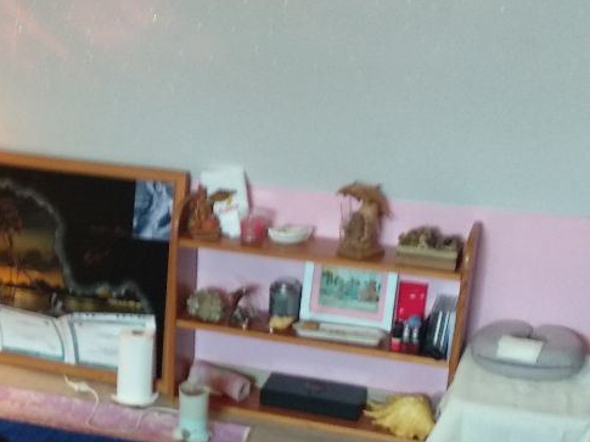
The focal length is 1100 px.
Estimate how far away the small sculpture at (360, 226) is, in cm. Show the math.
Edge pixels: (362, 182), (363, 261)
Physical size ≈ 22.8 cm
Size in pixels = √((363 - 362)² + (261 - 182)²) = 79 px
Distance = focal length · physical size / size in pixels = 1100 · 22.8 / 79 = 317.5 cm
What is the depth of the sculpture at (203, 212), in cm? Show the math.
Edge pixels: (199, 183), (199, 239)
Physical size ≈ 16.6 cm
Size in pixels = 239 - 183 = 56 px
Distance = focal length · physical size / size in pixels = 1100 · 16.6 / 56 = 326.1 cm
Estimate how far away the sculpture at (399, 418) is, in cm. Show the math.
Edge pixels: (364, 414), (434, 419)
Physical size ≈ 20.6 cm
Size in pixels = √((434 - 364)² + (419 - 414)²) = 70 px
Distance = focal length · physical size / size in pixels = 1100 · 20.6 / 70 = 323.7 cm
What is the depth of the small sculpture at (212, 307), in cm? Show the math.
Edge pixels: (185, 303), (238, 306)
Physical size ≈ 16.2 cm
Size in pixels = √((238 - 185)² + (306 - 303)²) = 53 px
Distance = focal length · physical size / size in pixels = 1100 · 16.2 / 53 = 336.2 cm
